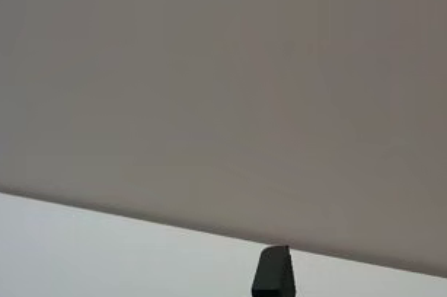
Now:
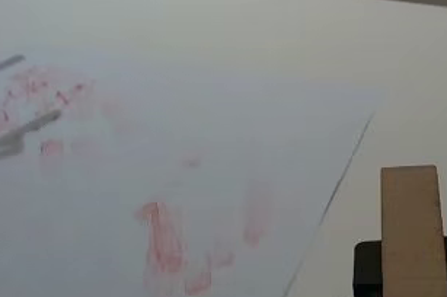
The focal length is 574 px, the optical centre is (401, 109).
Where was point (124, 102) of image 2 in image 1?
out of view
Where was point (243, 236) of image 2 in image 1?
out of view
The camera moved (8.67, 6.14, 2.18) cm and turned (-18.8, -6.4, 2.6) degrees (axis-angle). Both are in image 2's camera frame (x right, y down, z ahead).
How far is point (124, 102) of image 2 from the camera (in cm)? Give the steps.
In image 1: out of view, so can't triangulate
Depth ≈ 37.0 cm
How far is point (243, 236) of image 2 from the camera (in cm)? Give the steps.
In image 1: out of view, so can't triangulate
Depth ≈ 29.4 cm
